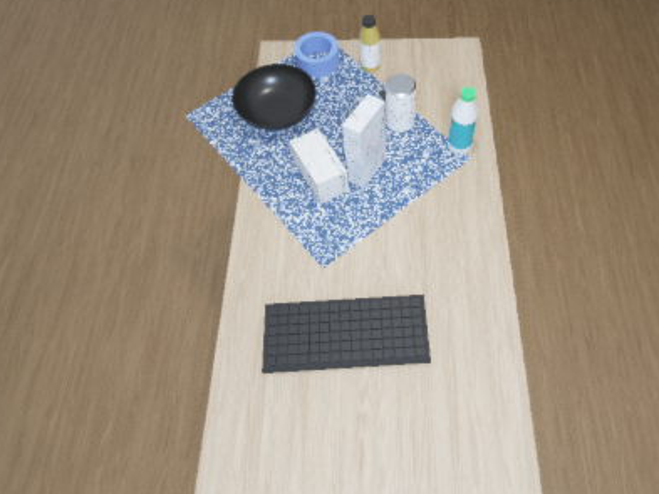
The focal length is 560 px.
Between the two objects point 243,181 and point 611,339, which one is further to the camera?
point 611,339

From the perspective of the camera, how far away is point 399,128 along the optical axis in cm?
124.4

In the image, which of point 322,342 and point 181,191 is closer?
point 322,342

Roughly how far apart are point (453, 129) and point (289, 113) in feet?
1.281

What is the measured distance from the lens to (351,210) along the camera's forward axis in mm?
1174

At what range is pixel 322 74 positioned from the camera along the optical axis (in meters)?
1.357

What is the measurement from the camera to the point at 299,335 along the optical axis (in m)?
1.041

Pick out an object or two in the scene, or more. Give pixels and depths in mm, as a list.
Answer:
- bottle [463,121]: 1125 mm
- bowl [274,96]: 1341 mm
- can [399,102]: 1173 mm
- box [319,166]: 1146 mm

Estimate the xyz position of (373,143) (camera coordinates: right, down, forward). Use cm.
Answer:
(8.8, -21.0, 111.9)

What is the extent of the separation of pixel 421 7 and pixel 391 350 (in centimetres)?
208.9

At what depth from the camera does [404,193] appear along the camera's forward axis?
1.181 metres

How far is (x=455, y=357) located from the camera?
1.005 metres

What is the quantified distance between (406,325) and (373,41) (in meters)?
0.669

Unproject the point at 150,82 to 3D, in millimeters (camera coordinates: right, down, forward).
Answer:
(-775, -716, 2496)

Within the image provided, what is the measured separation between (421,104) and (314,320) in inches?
23.07

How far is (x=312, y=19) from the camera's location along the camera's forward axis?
261.1cm

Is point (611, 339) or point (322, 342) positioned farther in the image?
point (611, 339)

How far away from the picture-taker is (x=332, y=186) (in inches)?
45.61
